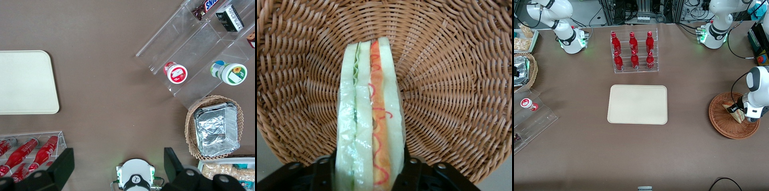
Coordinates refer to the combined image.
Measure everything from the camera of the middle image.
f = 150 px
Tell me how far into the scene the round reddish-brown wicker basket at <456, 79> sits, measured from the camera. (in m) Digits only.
0.190
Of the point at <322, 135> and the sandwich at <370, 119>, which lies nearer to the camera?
sandwich at <370, 119>
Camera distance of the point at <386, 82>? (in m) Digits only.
0.130
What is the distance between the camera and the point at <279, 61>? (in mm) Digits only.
166
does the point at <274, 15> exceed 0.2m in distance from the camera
nope
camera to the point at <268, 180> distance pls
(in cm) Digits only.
9.4
